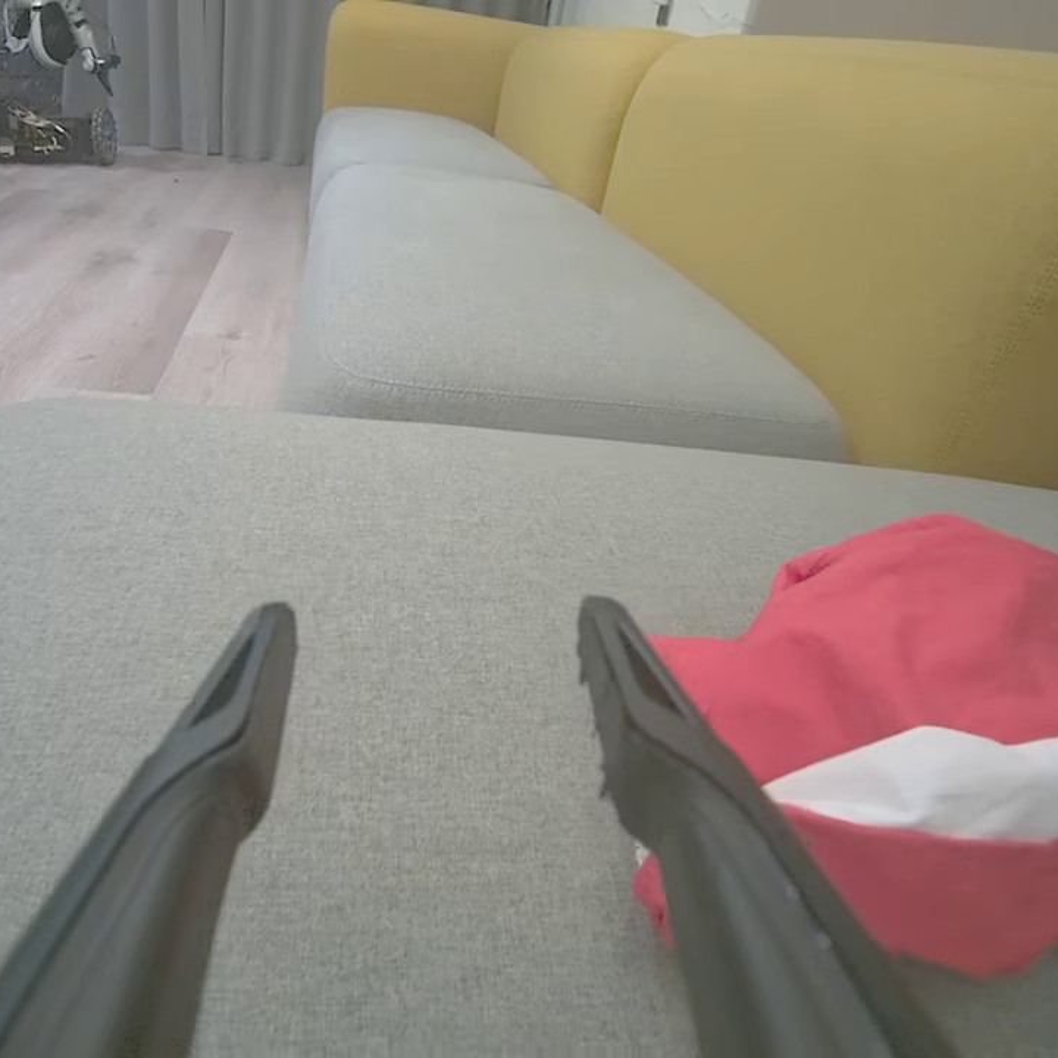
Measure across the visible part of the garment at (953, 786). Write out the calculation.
Real span ≈ 13.9 cm
Edges: (838, 545), (1036, 957)
Span in the image = √((1036 - 838)² + (957 - 545)²) = 457 px
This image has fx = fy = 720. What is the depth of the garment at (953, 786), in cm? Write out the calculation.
Distance = focal length × real span / span in the image = 720 × 13.9 / 457 = 21.9 cm
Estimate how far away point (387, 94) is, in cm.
256.3
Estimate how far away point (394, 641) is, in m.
0.299
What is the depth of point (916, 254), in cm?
71.0
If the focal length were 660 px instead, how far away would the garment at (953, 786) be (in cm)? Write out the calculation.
Distance = focal length × real span / span in the image = 660 × 13.9 / 457 = 20.1 cm
